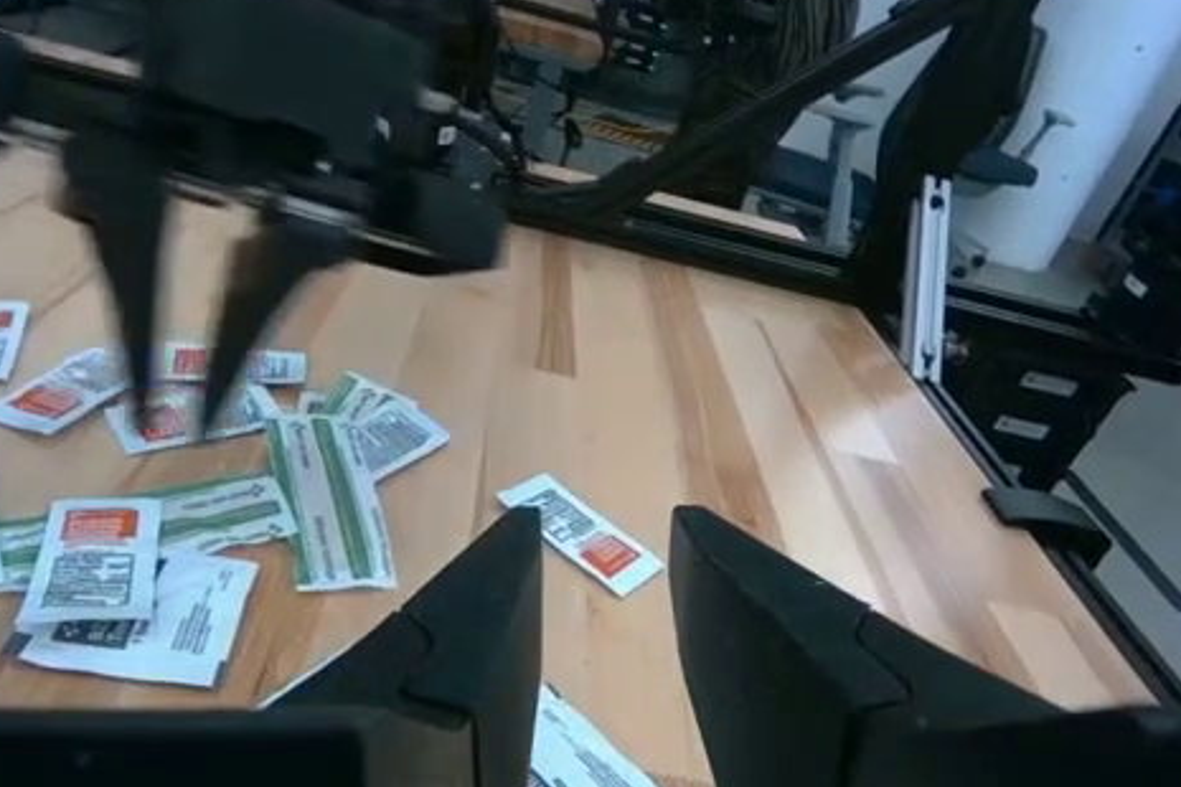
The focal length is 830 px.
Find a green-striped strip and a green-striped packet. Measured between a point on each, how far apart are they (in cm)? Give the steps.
Green-striped strip: pixel (341, 486), depth ≈ 31.0 cm
Green-striped packet: pixel (341, 542), depth ≈ 28.5 cm
Gap across the image ≈ 1.8 cm
Depth gap = 31.0 − 28.5 = 2.5 cm
Total distance = √(gap across the image² + depth gap²) = √(1.8² + 2.5²) = 3.1 cm
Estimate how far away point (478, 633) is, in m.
0.07
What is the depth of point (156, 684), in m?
0.22
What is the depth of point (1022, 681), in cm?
30.6
